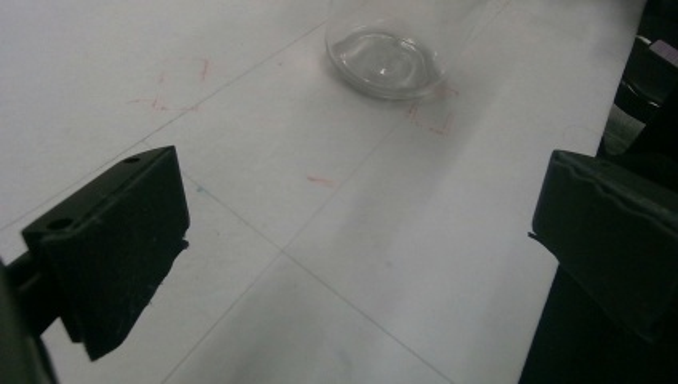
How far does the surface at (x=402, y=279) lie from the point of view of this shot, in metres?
0.15 metres.

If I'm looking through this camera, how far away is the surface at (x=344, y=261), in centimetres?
15 centimetres.

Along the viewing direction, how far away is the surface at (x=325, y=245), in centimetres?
15 centimetres.

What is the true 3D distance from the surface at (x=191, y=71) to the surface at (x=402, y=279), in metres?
0.17 metres.

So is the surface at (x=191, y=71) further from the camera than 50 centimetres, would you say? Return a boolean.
False

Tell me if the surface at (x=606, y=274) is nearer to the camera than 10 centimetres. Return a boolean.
True

